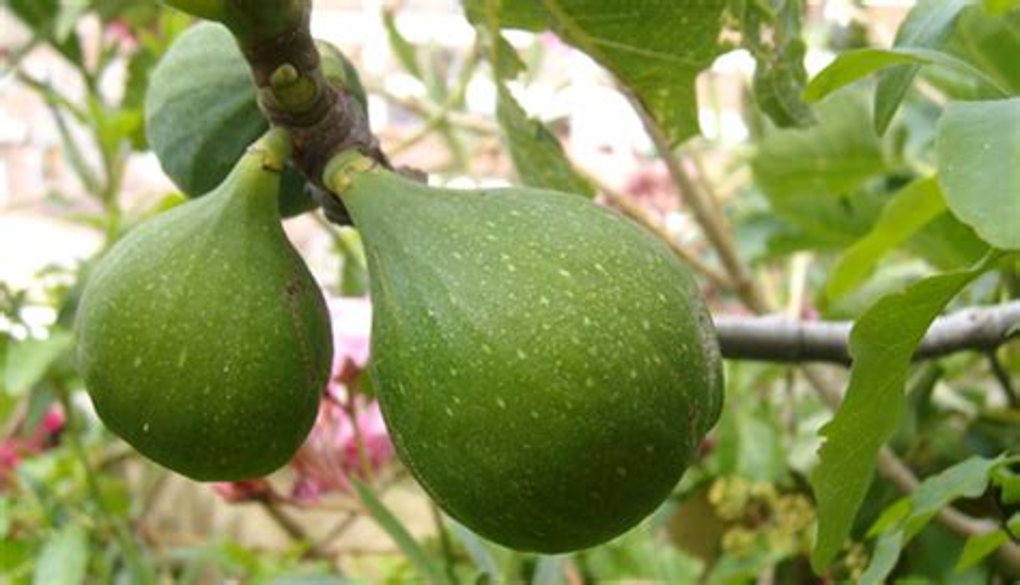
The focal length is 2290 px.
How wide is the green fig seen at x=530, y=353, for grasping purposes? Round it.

5 centimetres

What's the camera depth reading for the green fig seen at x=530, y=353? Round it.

31 centimetres

